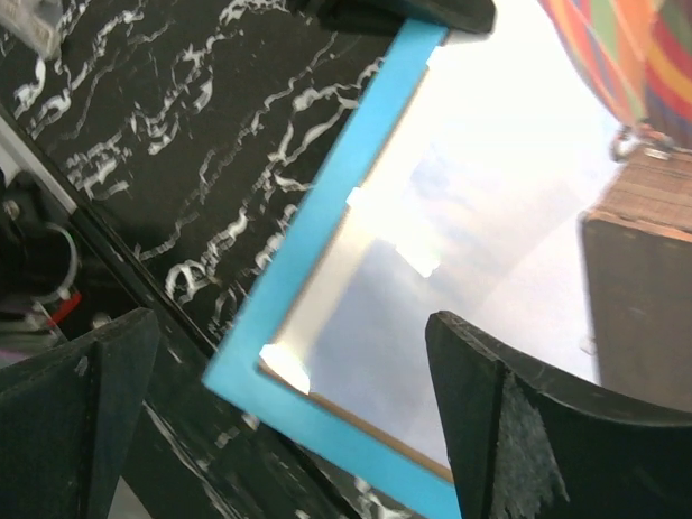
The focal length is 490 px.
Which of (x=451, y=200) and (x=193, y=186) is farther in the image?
(x=193, y=186)

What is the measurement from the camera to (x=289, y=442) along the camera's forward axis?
13.45 inches

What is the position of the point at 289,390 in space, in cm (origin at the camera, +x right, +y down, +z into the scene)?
(-2.9, 6.8, 25.0)

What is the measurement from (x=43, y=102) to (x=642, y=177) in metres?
0.482

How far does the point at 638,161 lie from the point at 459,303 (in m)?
0.117

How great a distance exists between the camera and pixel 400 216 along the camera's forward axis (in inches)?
10.08

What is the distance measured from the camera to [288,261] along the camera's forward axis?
24.9 centimetres

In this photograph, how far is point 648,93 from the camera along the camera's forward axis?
0.850ft

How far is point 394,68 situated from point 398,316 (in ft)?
0.416

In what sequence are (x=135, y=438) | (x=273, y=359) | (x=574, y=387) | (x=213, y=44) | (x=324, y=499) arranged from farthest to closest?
(x=213, y=44)
(x=135, y=438)
(x=324, y=499)
(x=273, y=359)
(x=574, y=387)

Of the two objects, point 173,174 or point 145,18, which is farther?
point 145,18

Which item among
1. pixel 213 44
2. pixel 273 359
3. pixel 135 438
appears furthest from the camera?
pixel 213 44

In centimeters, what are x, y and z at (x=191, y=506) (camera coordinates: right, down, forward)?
(-11.5, 18.3, 35.1)

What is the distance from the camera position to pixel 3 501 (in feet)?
0.237

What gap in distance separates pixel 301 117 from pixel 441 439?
0.807ft

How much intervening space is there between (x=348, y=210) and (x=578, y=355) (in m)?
0.141

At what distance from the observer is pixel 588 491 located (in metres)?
0.068

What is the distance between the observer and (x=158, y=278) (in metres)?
0.382

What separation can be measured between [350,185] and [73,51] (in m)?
0.352

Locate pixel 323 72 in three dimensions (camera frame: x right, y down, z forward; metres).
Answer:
(-0.018, -0.142, 0.368)

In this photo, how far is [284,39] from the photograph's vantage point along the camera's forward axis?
37.9cm

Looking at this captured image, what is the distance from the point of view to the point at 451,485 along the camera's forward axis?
24.6cm

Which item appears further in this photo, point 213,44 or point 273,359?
point 213,44
